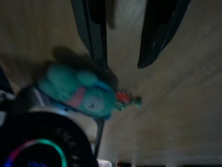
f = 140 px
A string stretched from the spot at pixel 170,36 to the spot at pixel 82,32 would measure 4.6 centimeters.
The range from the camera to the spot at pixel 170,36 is 7.4 centimeters.
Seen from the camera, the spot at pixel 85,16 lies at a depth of 6.7 centimeters.
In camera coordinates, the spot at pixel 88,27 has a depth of 7.1 centimeters.
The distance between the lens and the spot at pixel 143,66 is 10.0 centimeters.
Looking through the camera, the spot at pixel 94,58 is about 9.0 centimeters away.
